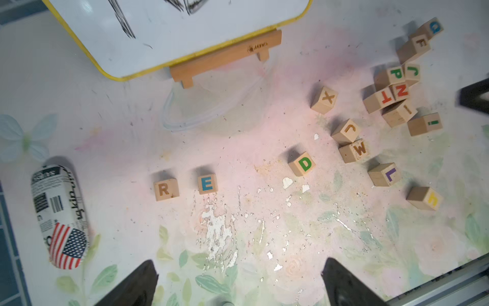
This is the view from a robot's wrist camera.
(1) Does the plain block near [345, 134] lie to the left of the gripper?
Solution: No
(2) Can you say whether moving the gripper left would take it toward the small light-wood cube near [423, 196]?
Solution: No
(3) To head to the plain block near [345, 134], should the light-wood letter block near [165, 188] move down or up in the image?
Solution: up
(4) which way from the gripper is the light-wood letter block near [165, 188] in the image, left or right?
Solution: left
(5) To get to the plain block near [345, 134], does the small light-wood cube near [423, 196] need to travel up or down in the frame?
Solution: up
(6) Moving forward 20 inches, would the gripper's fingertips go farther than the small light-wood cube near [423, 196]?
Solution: Yes
